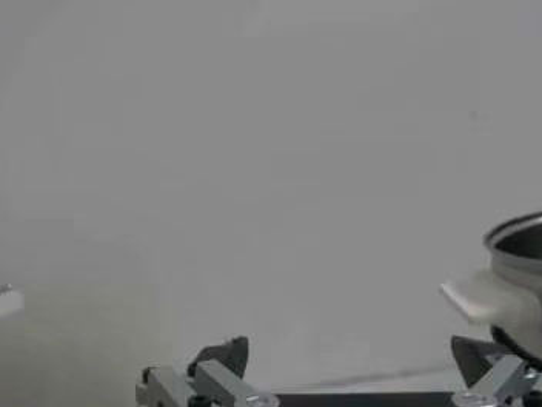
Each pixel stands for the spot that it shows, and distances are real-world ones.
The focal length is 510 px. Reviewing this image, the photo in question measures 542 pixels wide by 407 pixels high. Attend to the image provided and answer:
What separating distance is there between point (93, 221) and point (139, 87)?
0.624ft

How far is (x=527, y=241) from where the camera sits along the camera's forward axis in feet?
1.411

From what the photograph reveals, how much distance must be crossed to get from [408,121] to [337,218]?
0.506ft

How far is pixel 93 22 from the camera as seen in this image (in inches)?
27.07

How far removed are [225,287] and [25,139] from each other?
1.092 feet

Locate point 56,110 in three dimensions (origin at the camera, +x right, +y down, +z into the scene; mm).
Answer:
(-281, -122, 707)

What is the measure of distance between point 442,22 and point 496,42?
72 millimetres

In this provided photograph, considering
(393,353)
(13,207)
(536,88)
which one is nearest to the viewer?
(536,88)

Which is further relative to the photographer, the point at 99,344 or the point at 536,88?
the point at 99,344

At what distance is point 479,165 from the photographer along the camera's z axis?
2.057 feet

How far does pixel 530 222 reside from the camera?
0.436 metres

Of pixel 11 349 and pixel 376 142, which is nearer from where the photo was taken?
pixel 376 142

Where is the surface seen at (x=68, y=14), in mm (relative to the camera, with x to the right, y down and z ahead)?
(-258, -242, 692)

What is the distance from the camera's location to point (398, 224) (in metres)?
0.651

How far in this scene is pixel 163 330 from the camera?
714 millimetres

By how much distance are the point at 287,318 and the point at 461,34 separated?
43.0 centimetres

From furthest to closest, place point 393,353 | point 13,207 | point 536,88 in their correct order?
point 13,207
point 393,353
point 536,88

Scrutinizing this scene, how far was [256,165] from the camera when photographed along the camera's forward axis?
672mm

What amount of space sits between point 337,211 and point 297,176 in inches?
2.75

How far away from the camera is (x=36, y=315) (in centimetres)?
73.9

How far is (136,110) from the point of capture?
0.690m

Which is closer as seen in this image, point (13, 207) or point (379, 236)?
point (379, 236)

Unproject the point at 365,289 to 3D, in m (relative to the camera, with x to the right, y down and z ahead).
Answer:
(0.128, 0.115, 0.666)
